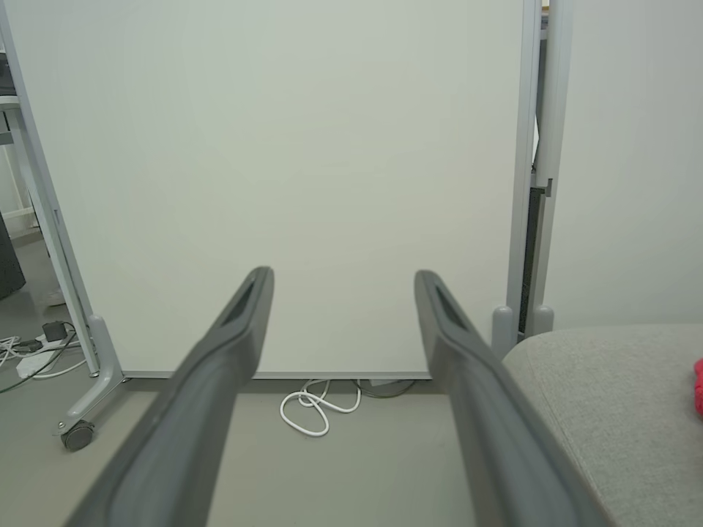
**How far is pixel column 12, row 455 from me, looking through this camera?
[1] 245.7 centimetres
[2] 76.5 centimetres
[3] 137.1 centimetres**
[2] 76.5 centimetres

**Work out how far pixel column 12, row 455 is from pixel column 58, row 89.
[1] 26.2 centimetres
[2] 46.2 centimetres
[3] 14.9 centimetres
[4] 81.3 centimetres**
[4] 81.3 centimetres

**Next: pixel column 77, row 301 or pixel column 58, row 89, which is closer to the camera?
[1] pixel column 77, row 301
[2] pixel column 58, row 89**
[2] pixel column 58, row 89

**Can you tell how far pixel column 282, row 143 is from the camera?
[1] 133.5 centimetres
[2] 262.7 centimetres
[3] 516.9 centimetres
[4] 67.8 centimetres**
[4] 67.8 centimetres

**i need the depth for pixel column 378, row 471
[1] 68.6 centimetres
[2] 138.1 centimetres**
[1] 68.6 centimetres

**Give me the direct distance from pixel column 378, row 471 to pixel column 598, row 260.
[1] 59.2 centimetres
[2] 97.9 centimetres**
[1] 59.2 centimetres

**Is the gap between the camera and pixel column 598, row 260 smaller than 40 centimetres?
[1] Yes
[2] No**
[2] No

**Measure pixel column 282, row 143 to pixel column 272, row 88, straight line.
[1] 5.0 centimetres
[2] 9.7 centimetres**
[2] 9.7 centimetres

